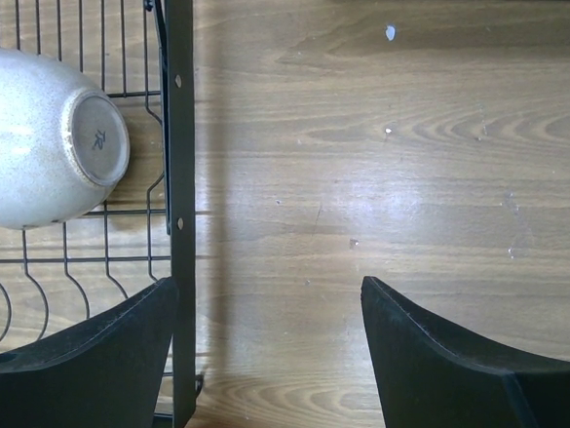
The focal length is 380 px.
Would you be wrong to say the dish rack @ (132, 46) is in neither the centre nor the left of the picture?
Yes

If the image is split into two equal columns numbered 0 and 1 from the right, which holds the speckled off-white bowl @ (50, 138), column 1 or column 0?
Column 1

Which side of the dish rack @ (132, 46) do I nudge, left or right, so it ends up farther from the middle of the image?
Right

